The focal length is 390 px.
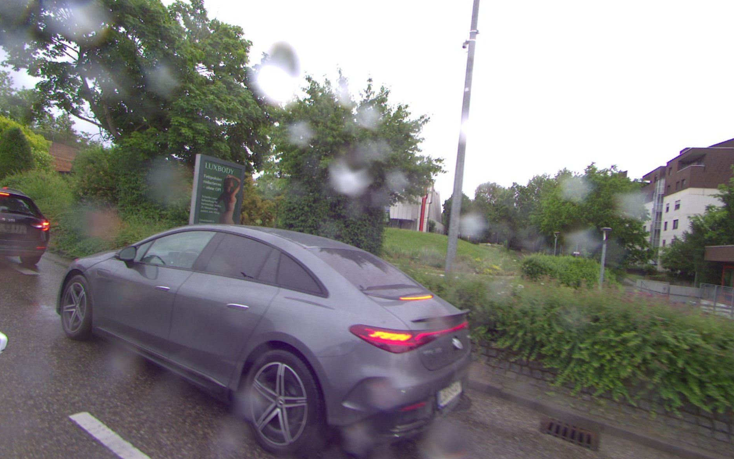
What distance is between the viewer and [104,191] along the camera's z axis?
1293 centimetres

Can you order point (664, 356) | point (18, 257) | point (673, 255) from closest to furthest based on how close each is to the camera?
1. point (664, 356)
2. point (18, 257)
3. point (673, 255)

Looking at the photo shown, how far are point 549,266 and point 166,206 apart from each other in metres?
25.7

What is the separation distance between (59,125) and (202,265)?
8261 centimetres

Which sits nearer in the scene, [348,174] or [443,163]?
[348,174]

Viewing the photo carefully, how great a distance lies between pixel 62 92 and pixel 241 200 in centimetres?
1107

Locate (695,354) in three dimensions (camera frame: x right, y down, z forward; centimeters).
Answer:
(352, 129, 409)

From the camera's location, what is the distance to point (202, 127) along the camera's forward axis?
452 inches

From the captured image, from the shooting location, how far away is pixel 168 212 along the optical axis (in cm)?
1158

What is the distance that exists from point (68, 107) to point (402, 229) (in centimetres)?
3969

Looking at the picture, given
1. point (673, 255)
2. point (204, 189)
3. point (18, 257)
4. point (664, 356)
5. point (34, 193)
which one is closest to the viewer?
point (664, 356)

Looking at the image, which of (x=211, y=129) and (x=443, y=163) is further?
(x=211, y=129)

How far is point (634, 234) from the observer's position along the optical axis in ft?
126

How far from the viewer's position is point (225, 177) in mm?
10155

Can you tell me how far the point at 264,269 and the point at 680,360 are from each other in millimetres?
4414

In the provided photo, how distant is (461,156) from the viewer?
664 cm

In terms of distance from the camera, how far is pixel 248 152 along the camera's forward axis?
15915 mm

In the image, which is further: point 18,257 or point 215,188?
point 215,188

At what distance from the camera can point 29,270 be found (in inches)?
301

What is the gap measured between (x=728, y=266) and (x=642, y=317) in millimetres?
34957

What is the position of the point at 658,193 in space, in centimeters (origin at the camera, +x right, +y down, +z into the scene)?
(4665, -558, 6159)

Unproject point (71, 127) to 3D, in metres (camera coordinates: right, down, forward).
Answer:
(-51.12, -17.02, 67.33)

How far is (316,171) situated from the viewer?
907cm
